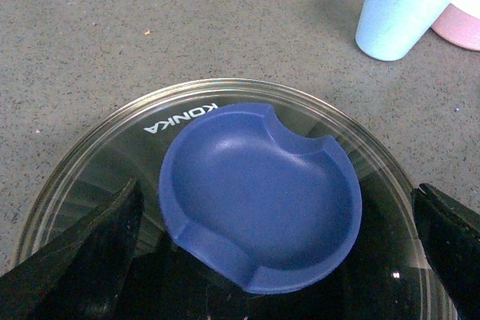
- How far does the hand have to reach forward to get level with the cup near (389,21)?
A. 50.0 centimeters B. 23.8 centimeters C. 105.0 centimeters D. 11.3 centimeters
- B
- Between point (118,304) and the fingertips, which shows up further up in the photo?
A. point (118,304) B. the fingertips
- B
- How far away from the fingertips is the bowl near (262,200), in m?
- 0.004 meters
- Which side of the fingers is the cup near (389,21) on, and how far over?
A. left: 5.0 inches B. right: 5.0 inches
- B
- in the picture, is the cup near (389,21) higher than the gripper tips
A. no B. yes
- B
